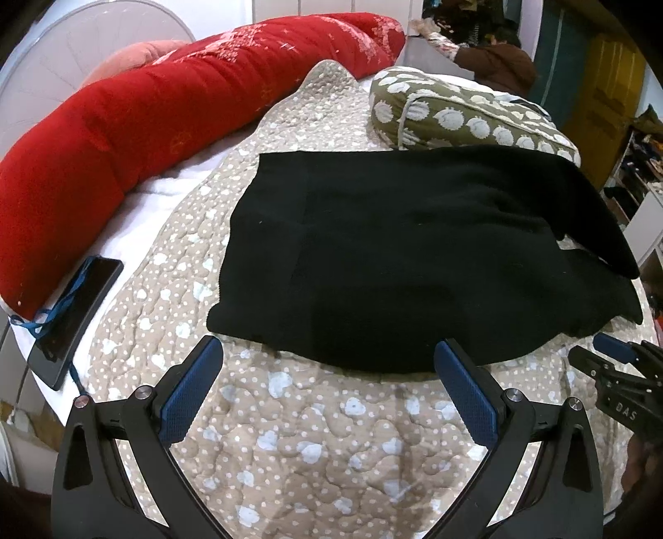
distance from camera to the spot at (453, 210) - 0.202 metres
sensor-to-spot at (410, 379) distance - 0.149 metres
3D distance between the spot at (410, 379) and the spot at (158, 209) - 0.312 metres
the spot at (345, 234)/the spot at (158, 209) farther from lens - the spot at (158, 209)
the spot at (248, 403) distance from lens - 0.138 metres
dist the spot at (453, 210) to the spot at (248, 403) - 0.219 metres
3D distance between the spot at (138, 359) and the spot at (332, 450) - 0.146 metres
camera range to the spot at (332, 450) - 0.121 metres
